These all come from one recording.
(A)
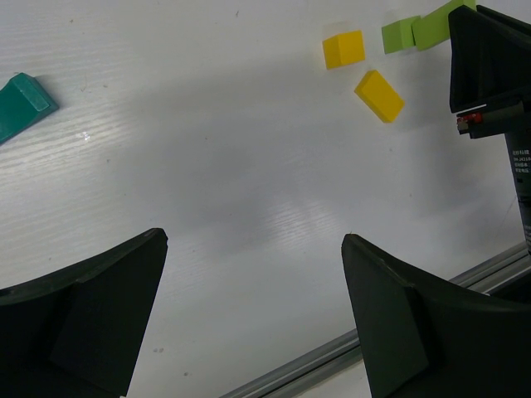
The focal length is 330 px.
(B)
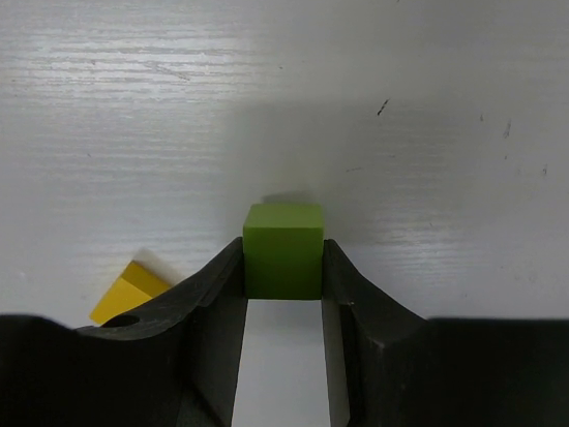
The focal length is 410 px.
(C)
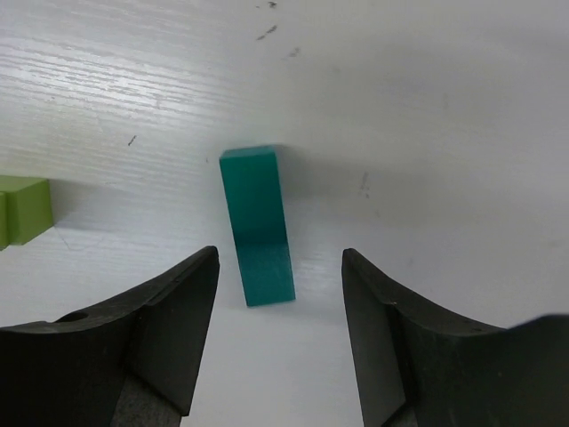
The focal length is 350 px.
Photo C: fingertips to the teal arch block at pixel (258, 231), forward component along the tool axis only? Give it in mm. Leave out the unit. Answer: 12
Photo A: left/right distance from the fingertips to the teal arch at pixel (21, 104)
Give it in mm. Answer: left: 153
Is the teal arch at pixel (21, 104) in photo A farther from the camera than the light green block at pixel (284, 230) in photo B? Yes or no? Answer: yes
